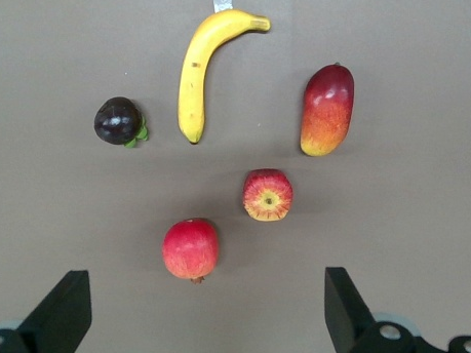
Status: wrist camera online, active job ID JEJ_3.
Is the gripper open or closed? It is open.
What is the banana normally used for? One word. Eating
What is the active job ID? The active job ID is JEJ_3.
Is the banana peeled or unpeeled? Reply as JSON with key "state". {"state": "unpeeled"}
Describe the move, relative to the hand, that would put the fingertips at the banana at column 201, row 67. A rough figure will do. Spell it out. left thirty-three millimetres, up one hundred nine millimetres, forward three hundred fifty-five millimetres
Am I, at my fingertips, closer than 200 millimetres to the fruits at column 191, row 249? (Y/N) N
